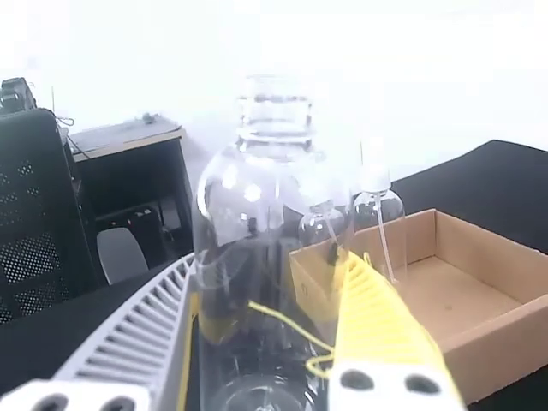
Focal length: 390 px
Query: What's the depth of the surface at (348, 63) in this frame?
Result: 81.0 cm
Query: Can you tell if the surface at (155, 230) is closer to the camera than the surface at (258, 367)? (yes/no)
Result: No
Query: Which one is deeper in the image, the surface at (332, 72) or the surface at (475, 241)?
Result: The surface at (332, 72)
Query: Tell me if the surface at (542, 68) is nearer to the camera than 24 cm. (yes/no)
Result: No
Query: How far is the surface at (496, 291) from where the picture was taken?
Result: 35.1 cm
